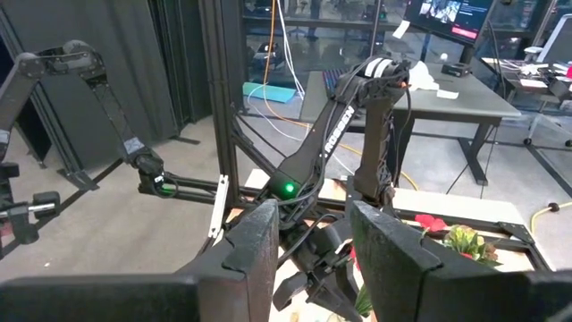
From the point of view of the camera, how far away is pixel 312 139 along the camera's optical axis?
450mm

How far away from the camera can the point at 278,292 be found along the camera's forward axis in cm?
37.5

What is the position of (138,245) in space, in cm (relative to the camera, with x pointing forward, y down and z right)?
(163.9, 48.5, -88.2)

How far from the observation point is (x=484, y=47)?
298.8 cm

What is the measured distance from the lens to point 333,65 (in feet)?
11.773

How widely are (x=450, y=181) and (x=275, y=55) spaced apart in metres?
2.412

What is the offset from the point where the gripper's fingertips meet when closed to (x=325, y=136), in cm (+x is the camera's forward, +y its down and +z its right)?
(33.2, -5.6, 4.1)

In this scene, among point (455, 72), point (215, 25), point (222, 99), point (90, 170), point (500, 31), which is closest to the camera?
point (215, 25)

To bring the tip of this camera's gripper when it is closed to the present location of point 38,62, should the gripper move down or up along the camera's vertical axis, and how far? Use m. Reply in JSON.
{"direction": "up", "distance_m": 0.209}

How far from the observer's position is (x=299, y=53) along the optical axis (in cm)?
357.9

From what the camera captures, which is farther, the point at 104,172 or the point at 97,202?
the point at 104,172

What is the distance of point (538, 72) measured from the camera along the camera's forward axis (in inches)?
79.58

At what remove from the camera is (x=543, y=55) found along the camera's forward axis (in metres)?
2.594

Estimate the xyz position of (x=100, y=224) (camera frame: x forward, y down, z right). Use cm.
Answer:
(176.9, 39.2, -118.7)

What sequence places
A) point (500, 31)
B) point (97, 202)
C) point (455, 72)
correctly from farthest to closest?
point (500, 31)
point (97, 202)
point (455, 72)

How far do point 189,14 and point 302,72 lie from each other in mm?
1612

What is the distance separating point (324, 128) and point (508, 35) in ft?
12.753

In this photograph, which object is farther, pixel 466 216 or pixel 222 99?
pixel 466 216

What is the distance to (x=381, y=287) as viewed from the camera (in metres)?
0.079

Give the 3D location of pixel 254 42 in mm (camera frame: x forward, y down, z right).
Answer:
(3473, -1428, -454)

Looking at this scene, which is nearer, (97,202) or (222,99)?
(222,99)

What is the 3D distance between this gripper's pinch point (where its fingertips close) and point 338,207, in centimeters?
67.5

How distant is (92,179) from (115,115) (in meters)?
1.875

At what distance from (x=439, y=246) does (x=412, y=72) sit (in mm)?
1286

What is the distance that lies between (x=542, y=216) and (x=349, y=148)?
1.435 m

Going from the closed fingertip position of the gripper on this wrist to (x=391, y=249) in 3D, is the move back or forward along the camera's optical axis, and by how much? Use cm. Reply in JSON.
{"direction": "back", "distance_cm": 3.7}

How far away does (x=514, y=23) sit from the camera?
125.06 inches
